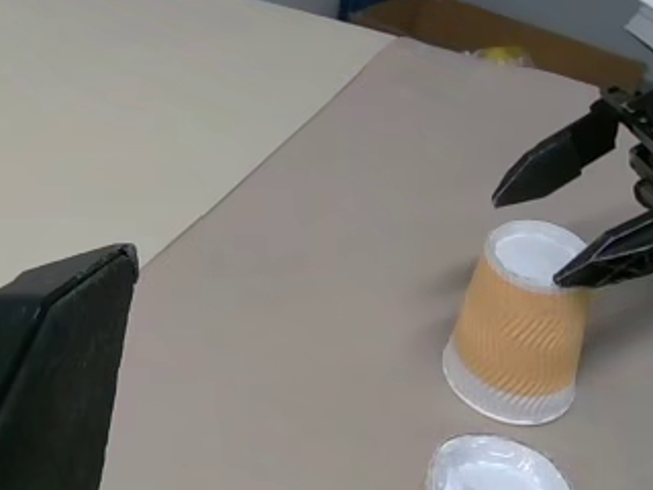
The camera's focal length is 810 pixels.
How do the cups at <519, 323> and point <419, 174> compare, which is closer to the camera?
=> The cups at <519, 323> is closest.
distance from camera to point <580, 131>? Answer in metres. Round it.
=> I'd estimate 0.42 m.
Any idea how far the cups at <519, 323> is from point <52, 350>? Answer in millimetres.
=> Just about 323 mm.
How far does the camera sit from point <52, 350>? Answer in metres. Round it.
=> Looks like 0.08 m.
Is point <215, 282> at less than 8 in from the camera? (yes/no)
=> no
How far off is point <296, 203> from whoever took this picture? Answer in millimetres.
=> Depth: 534 mm.
